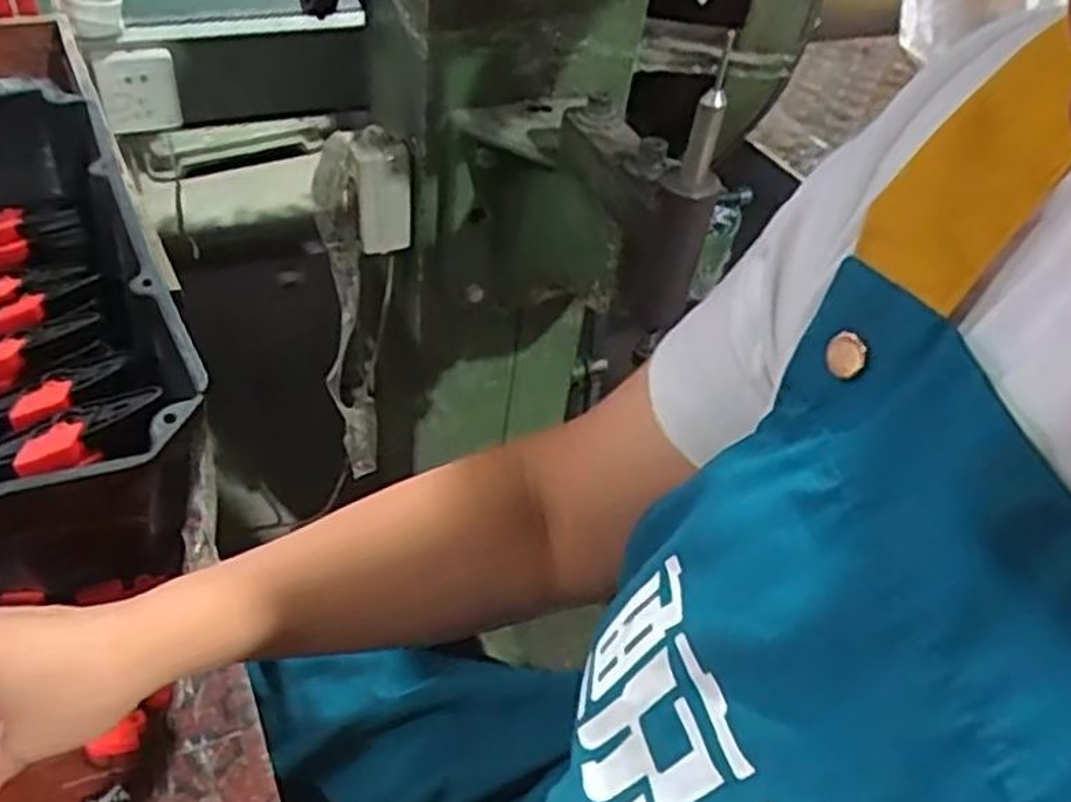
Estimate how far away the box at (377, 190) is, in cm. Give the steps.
Edge pixels: (376, 125), (389, 254)
Physical size ≈ 12.3 cm
Size in pixels = √((389 - 376)² + (254 - 125)²) = 130 px
Focal length ≈ 840 px
Depth = focal length · physical size / size in pixels = 840 · 12.3 / 130 = 79.5 cm
